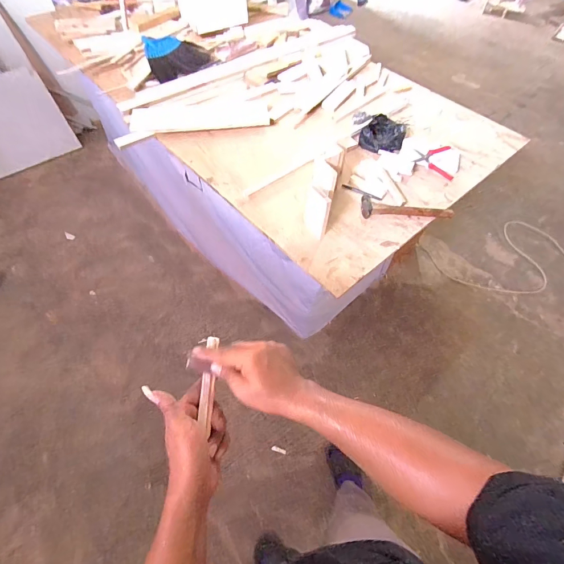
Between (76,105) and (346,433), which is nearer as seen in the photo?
(346,433)

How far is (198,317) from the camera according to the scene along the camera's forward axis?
1673mm

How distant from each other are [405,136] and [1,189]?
7.153 ft

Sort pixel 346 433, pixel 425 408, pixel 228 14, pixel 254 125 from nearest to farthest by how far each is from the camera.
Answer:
1. pixel 346 433
2. pixel 254 125
3. pixel 425 408
4. pixel 228 14

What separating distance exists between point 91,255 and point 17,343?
54.5cm

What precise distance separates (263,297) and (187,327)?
399 mm

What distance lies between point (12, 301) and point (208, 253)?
962mm

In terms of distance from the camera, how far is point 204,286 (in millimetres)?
1775

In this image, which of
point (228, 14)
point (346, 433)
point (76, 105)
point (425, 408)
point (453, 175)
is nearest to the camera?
point (346, 433)

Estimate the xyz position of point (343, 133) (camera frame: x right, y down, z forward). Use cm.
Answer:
(24.4, -58.6, 133.5)

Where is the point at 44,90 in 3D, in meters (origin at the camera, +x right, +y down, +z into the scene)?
(-1.371, -1.107, 1.952)

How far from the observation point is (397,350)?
163.7 cm

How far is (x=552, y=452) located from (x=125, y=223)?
231.8 cm

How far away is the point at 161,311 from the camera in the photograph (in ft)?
5.56

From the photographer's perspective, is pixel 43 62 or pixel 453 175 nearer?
pixel 453 175

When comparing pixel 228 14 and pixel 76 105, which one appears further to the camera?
pixel 76 105

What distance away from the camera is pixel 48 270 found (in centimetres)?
174.1

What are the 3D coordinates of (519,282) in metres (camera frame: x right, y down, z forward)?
(1.327, 0.005, 1.885)

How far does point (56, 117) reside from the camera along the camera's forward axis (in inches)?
80.45

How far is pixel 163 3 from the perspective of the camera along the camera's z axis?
1703 mm

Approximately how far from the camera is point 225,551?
3.874ft

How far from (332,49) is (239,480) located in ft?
6.32

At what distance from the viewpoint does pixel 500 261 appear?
192.5 cm
